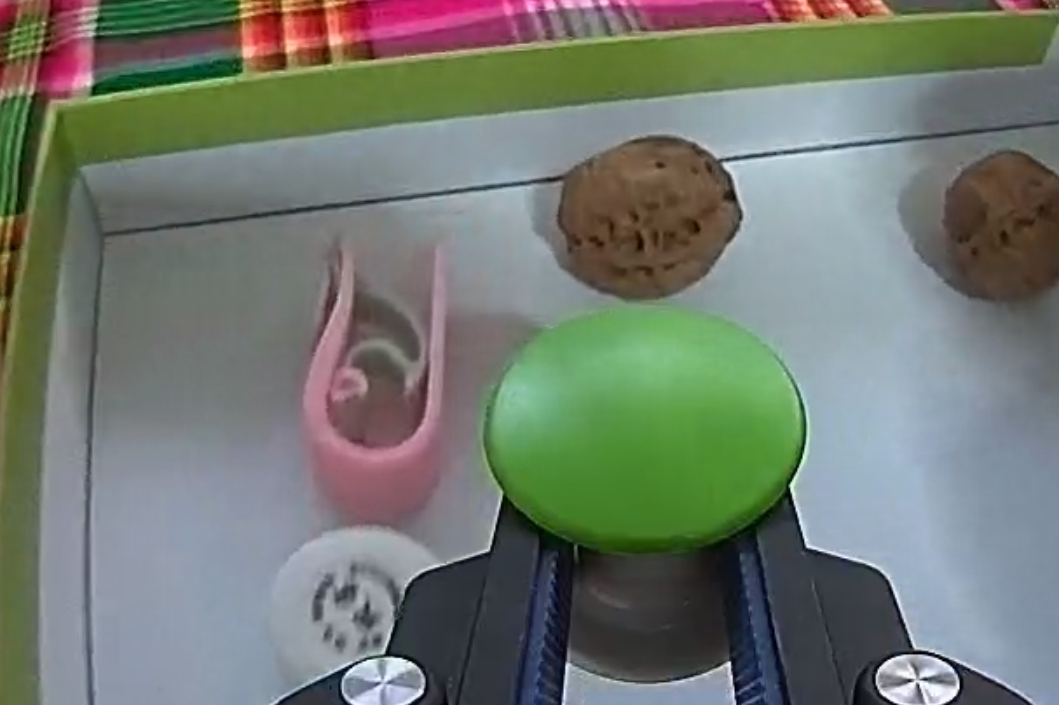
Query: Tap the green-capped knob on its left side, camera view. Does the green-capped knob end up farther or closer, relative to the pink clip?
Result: farther
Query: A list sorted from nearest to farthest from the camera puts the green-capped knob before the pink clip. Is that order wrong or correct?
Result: correct
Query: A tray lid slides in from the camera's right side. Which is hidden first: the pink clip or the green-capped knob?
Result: the green-capped knob
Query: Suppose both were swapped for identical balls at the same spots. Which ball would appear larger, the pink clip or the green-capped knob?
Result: the green-capped knob
